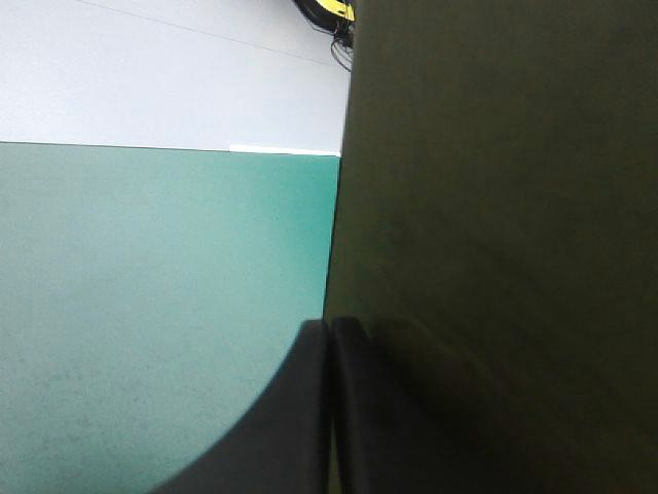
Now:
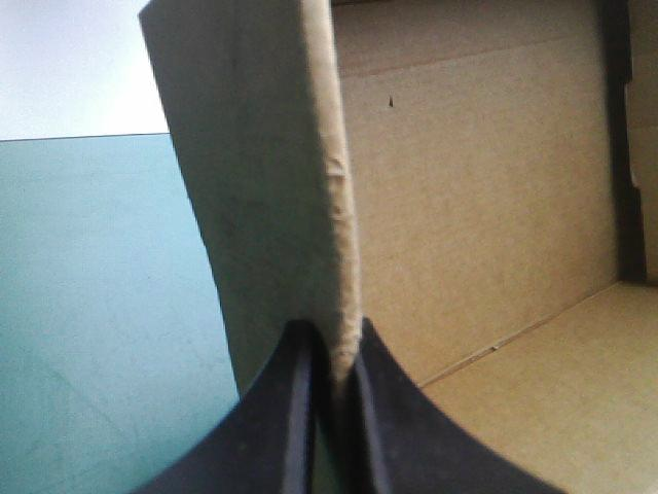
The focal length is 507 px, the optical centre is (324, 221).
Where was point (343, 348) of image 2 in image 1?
moved
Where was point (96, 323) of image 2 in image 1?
out of view
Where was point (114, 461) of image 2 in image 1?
out of view
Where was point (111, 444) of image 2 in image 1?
out of view
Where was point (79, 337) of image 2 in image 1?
out of view
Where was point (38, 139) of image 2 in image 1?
out of view
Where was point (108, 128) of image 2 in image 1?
out of view
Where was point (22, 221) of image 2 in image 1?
out of view
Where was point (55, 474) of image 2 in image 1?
out of view
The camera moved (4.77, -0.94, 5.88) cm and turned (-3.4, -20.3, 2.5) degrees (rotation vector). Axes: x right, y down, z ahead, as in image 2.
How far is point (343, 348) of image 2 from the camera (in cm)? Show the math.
In image 1: it moved, so can't triangulate
Estimated depth ~ 10.1 cm
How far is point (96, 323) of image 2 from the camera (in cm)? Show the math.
In image 1: out of view, so can't triangulate
Estimated depth ~ 42.3 cm
